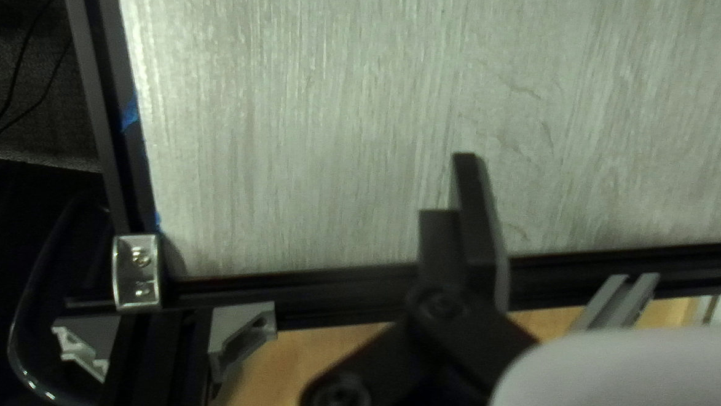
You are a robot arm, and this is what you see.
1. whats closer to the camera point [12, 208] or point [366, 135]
Looks like point [366, 135].
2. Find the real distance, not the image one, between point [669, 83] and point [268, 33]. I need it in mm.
Close to 181 mm.
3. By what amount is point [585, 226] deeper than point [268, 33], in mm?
By about 71 mm.
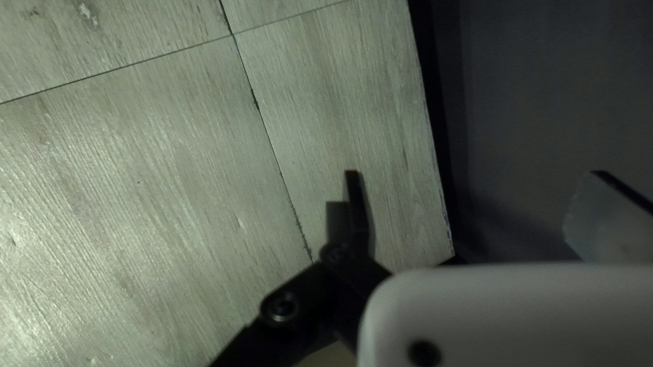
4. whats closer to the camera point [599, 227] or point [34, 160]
Looks like point [599, 227].
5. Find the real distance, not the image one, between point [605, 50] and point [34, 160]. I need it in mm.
Close to 434 mm.
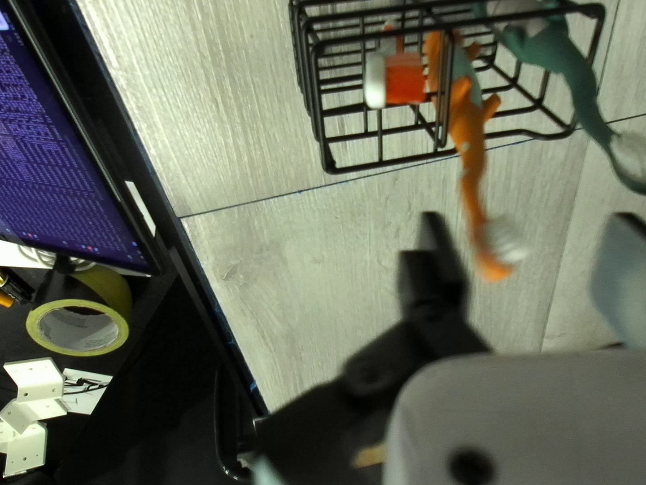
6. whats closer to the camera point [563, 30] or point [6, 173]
Looks like point [563, 30].
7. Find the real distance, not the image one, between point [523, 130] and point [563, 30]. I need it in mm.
Close to 130 mm.
